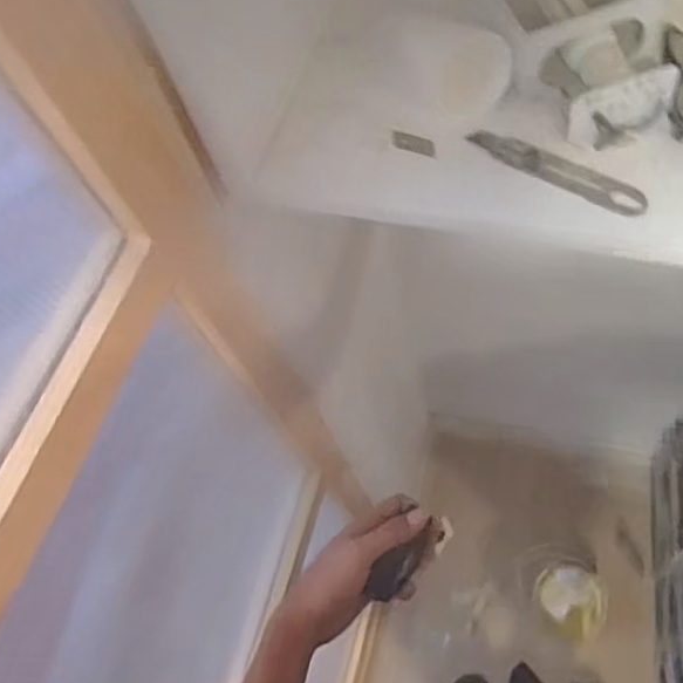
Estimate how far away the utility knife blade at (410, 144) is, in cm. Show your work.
Opposite edges: (391, 138), (435, 150)
Physical size ~ 4.1 cm
Apparent size = sqrt((435 - 391)**2 + (150 - 138)**2) = 46 px
Focal length ~ 660 px
Depth = focal length * physical size / apparent size = 660 * 4.1 / 46 = 58.8 cm
